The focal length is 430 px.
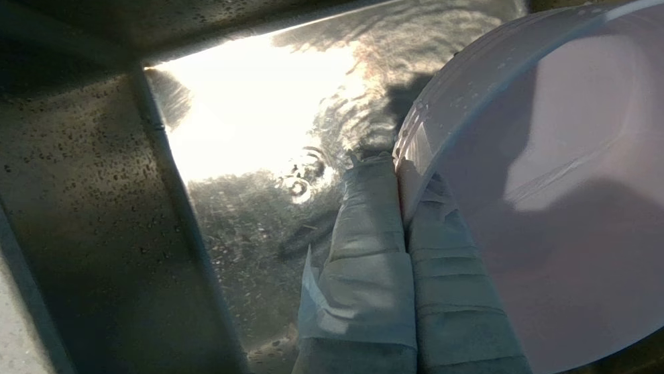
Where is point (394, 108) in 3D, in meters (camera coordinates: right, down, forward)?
(0.062, -0.077, 0.426)

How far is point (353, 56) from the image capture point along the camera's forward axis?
414 millimetres

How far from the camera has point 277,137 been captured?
0.430 m

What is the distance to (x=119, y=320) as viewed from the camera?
0.289 m

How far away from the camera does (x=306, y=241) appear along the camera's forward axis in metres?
0.460

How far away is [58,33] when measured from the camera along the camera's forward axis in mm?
308

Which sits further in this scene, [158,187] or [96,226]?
[158,187]

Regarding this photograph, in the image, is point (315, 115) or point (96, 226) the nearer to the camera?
point (96, 226)

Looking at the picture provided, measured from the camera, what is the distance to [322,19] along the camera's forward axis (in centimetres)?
40.8

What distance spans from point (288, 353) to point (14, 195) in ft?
1.031

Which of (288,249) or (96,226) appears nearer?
(96,226)

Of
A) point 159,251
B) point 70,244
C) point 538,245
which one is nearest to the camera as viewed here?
point 538,245

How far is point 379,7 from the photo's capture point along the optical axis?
40.8cm

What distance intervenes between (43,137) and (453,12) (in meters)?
0.349

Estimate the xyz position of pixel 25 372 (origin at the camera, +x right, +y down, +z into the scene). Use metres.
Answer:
(-0.159, 0.096, 0.230)

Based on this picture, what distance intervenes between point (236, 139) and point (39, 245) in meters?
0.210

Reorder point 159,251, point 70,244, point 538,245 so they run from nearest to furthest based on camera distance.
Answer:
point 538,245 < point 70,244 < point 159,251

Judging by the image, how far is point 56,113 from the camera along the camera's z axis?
0.290m

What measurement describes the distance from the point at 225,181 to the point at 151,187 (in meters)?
0.077

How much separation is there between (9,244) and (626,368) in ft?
1.735

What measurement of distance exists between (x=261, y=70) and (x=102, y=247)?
210 millimetres

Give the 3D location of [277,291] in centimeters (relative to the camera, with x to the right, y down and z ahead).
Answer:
(-5.8, 11.2, 46.5)

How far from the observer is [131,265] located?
1.050ft
